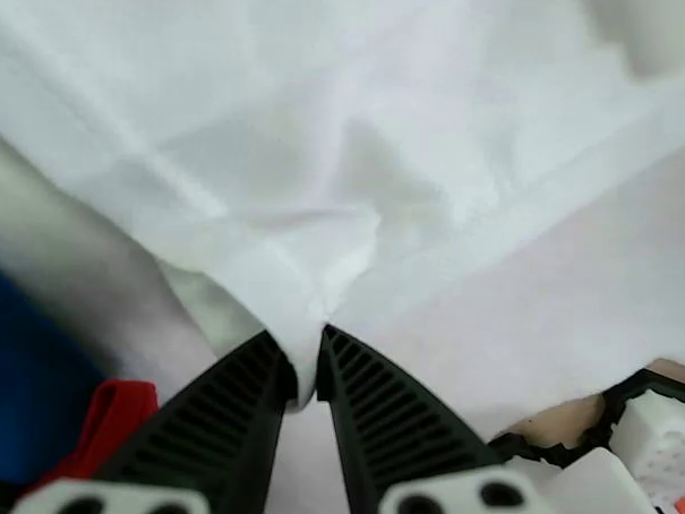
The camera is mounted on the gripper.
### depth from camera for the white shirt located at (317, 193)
147 mm.

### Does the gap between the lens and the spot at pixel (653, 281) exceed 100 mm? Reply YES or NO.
YES.

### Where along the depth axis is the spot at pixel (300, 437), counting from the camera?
172 mm.

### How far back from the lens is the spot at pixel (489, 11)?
133 mm.

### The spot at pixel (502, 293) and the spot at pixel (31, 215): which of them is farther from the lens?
The spot at pixel (502, 293).

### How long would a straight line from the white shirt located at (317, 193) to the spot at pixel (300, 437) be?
84 mm.

